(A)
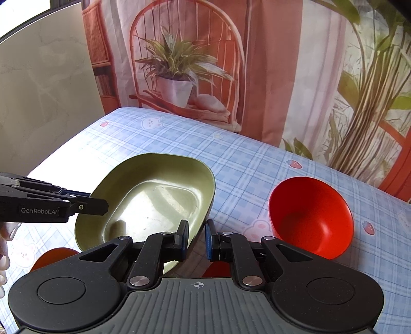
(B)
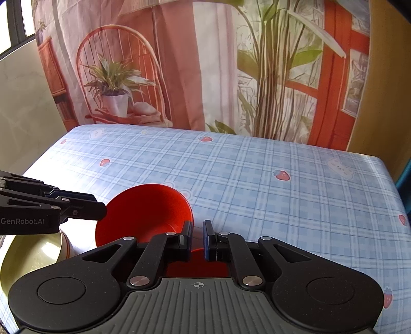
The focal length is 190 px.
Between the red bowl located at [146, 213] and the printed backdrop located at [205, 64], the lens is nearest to the red bowl.
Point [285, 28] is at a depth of 27 cm.
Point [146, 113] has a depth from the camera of 60 cm.
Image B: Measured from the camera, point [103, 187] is 34 cm away.
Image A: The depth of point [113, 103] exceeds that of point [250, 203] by 53 cm.
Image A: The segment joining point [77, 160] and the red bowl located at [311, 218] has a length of 46 cm.
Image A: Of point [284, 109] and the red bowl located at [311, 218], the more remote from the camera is point [284, 109].
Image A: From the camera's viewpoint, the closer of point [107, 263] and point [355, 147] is point [107, 263].
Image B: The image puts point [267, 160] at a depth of 35 cm.
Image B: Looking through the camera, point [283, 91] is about 38 cm away.
